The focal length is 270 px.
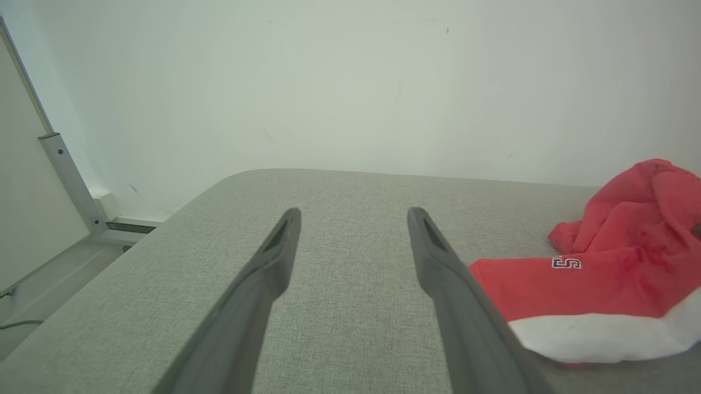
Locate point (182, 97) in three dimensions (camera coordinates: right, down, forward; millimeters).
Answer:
(-439, -292, 678)

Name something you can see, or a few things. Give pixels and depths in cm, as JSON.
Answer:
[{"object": "garment", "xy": [602, 279], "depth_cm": 21.6}]

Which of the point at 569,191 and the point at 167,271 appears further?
the point at 569,191

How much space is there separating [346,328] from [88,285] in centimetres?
29.5

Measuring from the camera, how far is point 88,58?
66.4cm

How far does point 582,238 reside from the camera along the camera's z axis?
270mm

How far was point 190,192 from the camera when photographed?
809 millimetres

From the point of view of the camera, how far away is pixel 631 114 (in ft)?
1.82

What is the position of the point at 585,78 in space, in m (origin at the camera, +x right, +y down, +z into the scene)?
(0.496, -0.277, 0.539)

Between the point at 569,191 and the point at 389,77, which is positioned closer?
the point at 569,191

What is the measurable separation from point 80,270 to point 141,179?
34.3cm

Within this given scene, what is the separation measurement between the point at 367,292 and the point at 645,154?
776 millimetres

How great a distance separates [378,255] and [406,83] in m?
0.46

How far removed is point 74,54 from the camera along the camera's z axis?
26.13 inches

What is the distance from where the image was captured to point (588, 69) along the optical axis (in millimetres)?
531

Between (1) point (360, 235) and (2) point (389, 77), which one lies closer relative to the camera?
(1) point (360, 235)

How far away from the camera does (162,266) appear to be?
0.30 m

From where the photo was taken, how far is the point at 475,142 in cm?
63.2
